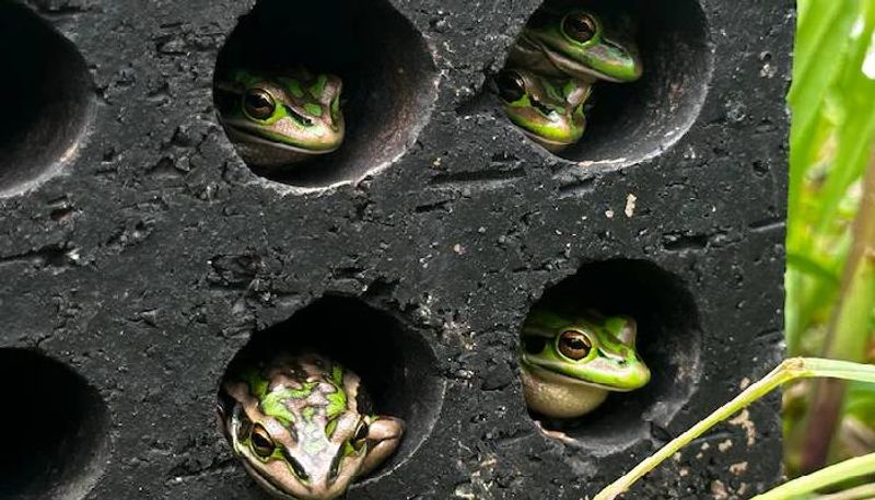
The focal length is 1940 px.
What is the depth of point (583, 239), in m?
0.300
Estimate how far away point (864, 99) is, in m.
0.353
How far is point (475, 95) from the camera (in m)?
0.289
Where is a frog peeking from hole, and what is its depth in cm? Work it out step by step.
Position in the image: (576, 362)
Endpoints: (522, 376), (634, 347)
Size in pixels = sqrt((634 - 522)**2 + (376 - 347)**2) = 116 px
Actual size ~ 1.9 cm
Depth = focal length * actual size / size in pixels = 1940 * 1.9 / 116 = 31.8 cm
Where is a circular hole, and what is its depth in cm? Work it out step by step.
Position in the image: (368, 358)
Endpoints: (289, 318), (440, 406)
Size in pixels = sqrt((440 - 289)**2 + (406 - 318)**2) = 175 px
Actual size ~ 2.8 cm
Depth = focal length * actual size / size in pixels = 1940 * 2.8 / 175 = 31.0 cm
